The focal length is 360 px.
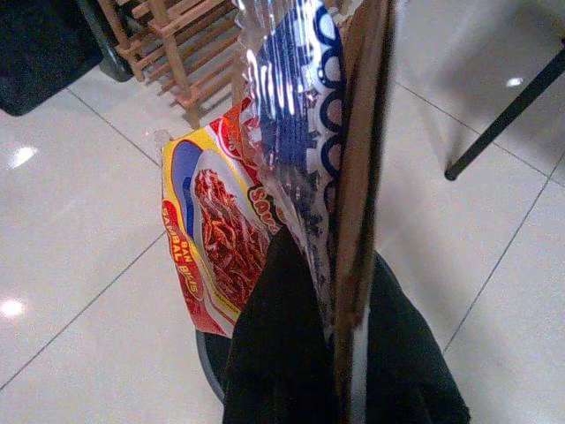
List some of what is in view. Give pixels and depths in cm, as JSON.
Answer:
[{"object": "snack wrapper", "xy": [221, 239], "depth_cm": 13.9}]

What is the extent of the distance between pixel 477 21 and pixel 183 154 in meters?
1.088

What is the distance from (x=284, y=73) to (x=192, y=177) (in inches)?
3.38

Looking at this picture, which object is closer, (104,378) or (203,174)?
(203,174)

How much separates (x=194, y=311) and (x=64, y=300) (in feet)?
2.124

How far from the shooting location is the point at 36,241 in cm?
71.4

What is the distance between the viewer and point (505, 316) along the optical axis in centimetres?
67.4

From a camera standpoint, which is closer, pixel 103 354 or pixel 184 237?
pixel 184 237

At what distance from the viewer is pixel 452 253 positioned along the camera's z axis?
720 millimetres

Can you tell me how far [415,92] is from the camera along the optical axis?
869 millimetres

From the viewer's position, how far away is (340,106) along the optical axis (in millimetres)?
64

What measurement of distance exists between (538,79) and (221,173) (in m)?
0.601

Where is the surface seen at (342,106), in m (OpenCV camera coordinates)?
(0.010, -0.019, 0.064)

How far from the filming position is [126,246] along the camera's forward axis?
71.8cm

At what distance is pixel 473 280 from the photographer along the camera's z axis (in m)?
0.699

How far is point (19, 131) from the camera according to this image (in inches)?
32.14

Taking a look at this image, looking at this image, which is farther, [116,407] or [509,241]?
[509,241]

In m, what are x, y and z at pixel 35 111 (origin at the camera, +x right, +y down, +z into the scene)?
(-0.587, -0.236, 0.834)
